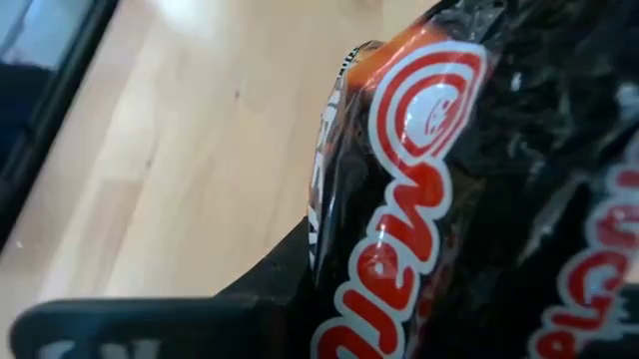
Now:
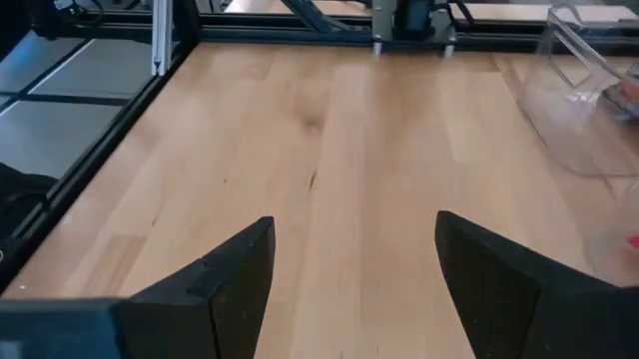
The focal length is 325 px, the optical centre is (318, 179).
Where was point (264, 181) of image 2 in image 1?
[293, 94]
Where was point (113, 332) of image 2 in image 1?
on the gripper
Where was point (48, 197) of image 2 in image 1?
[30, 127]
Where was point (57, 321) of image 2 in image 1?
on the gripper
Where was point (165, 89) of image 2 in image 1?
out of view
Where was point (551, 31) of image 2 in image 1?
out of view
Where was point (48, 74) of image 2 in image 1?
out of view
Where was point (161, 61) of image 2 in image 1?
out of view
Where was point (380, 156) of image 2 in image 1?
hidden
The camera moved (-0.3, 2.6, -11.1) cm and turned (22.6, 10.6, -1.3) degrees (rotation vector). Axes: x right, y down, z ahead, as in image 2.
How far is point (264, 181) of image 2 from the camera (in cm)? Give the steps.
Match in image 1: (293, 94)
Lens distortion: small
Corrected for the turn = (293, 94) rotated by (-22.6, -10.6, 1.3) degrees = (232, 223)
Parallax in y = 223 − 181 = 42 px
Pixels from centre = 223 − 179 = 44 px
Depth = (focal length × move down − pixels from centre × move ahead) ÷ parallax = (325 × 2.6 − 44 × (-11.1)) ÷ 42 = (845 − (-488.4)) ÷ 42 = 1333.4 ÷ 42 = 31.7 cm
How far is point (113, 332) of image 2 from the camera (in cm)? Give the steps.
Match in image 1: it moves with the camera, so can't triangulate
Estimated depth ≈ 3.5 cm
